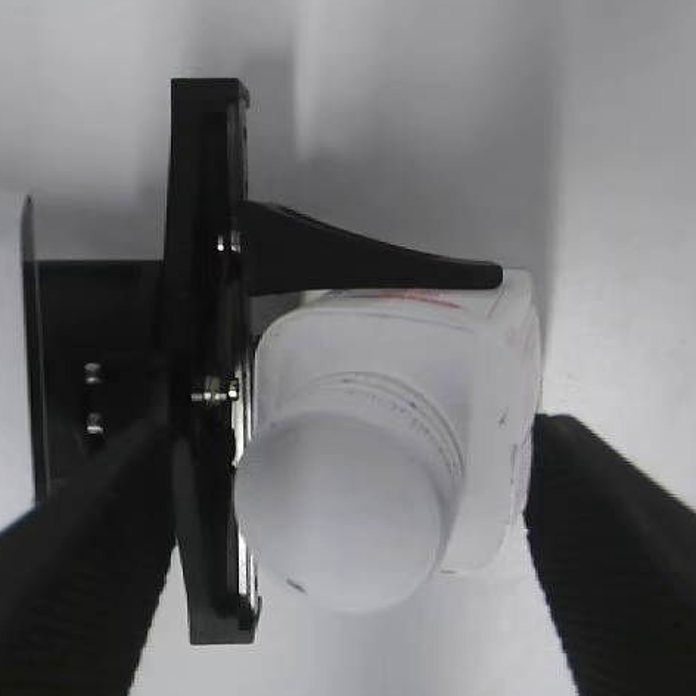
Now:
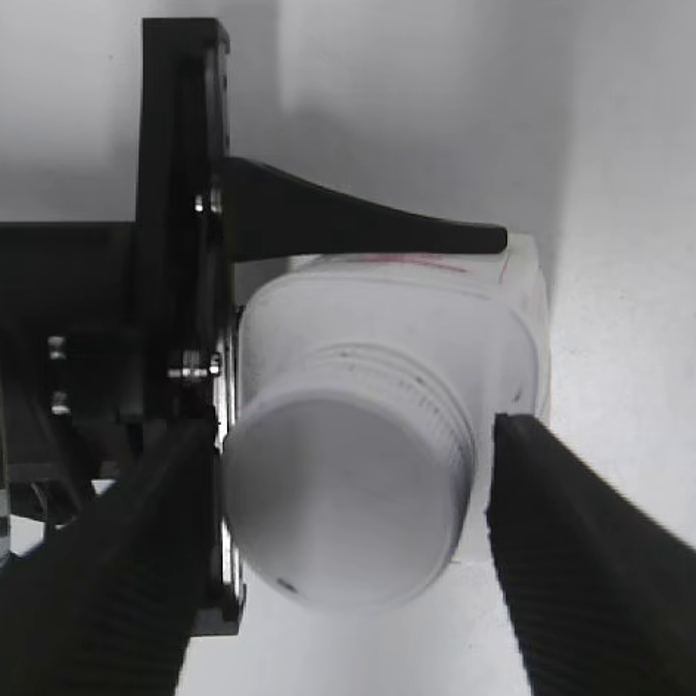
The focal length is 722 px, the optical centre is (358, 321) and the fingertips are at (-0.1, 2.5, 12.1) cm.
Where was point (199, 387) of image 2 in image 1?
[219, 409]
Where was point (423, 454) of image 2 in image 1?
[415, 471]
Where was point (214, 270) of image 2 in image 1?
[233, 303]
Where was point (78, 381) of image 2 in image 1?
[110, 403]
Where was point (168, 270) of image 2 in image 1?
[192, 303]
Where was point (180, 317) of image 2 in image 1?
[202, 346]
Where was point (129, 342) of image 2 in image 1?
[156, 368]
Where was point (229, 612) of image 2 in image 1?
[244, 622]
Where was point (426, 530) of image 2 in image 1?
[417, 537]
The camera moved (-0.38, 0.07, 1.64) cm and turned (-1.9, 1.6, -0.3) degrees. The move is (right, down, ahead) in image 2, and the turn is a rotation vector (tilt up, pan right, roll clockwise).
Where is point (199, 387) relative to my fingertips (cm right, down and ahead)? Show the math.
Match in image 1: (219, 409)
Lens distortion: small
Corrected for the turn = (219, 409) rotated by (1.9, -1.6, 0.3) degrees = (198, 384)
Disparity in y = 384 − 387 = -3 px, too small to triangulate
Depth ≈ 17.6 cm
Right of the camera = (x − centre x) × depth ÷ focal length = (199 − 358) × 17.6 ÷ 722 = -3.9 cm
Down from the camera = (y − centre y) × depth ÷ focal length = (387 − 321) × 17.6 ÷ 722 = 1.6 cm
From the fingertips = (right, down, depth) − fingertips = (-3.9, 1.6, 17.6) − (-0.1, 2.5, 12.1) = (-3.8, -0.9, 5.5) cm
Between the fingers? no
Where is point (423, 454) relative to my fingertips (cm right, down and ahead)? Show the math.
Match in image 1: (415, 471)
Lens distortion: small
Corrected for the turn = (415, 471) rotated by (1.9, -1.6, 0.3) degrees = (394, 446)
Disparity in x = 394 − 423 = -29 px
Pixels from centre = 394 − 358 = 36 px
Depth = (focal length × move right − pixels from centre × move ahead) ÷ disparity = (722 × (-0.38) − 36 × 1.64) ÷ (-29) = (-274.36 − 59.04) ÷ (-29) = -333.4 ÷ (-29) = 11.5 cm
Right of the camera = (x − centre x) × depth ÷ focal length = (423 − 358) × 11.5 ÷ 722 = 1.0 cm
Down from the camera = (y − centre y) × depth ÷ focal length = (454 − 321) × 11.5 ÷ 722 = 2.1 cm
From the fingertips = (right, down, depth) − fingertips = (1.0, 2.1, 11.5) − (-0.1, 2.5, 12.1) = (1.1, -0.4, -0.6) cm
Between the fingers? yes
